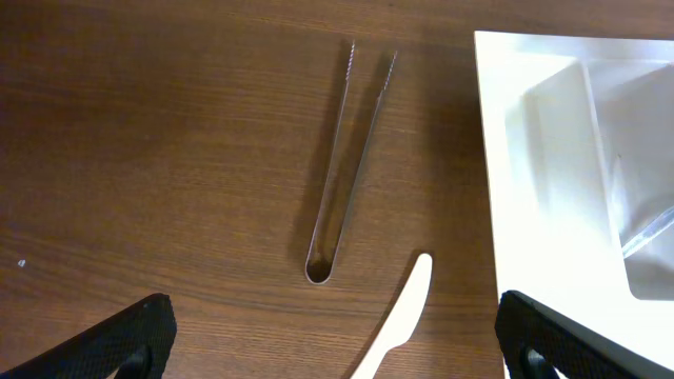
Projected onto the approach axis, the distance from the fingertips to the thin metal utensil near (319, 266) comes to 15.8cm.
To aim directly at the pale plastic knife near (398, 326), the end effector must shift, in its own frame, down.
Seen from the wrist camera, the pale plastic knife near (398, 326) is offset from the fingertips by 4.9cm to the right.
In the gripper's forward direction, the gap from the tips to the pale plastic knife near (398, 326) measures 12.7cm.
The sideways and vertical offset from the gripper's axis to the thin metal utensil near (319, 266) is 1.5cm to the left and 11.1cm down.
